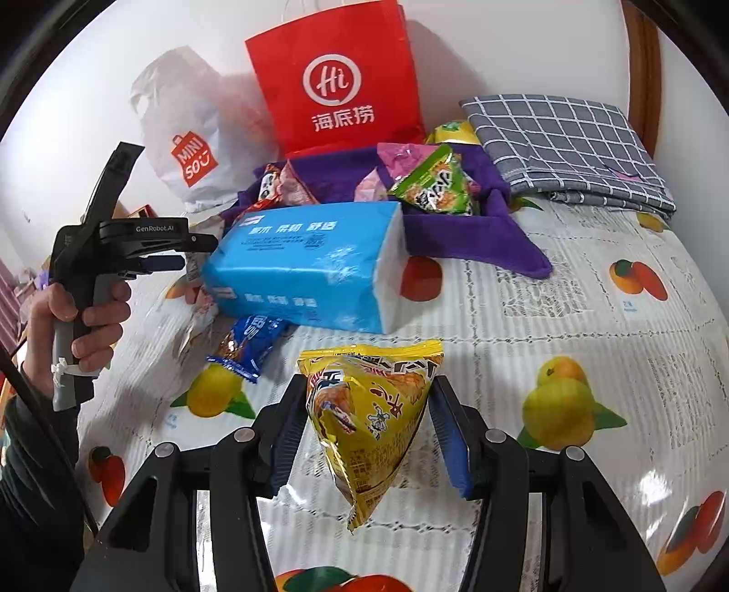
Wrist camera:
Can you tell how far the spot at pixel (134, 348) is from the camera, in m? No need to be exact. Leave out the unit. 0.24
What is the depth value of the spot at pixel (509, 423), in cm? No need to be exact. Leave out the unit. 14
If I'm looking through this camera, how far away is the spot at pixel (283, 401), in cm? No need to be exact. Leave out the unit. 9
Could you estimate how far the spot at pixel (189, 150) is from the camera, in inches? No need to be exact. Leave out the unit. 14
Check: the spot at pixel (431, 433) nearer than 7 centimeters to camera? no
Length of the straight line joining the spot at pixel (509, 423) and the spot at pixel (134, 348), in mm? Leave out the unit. 373
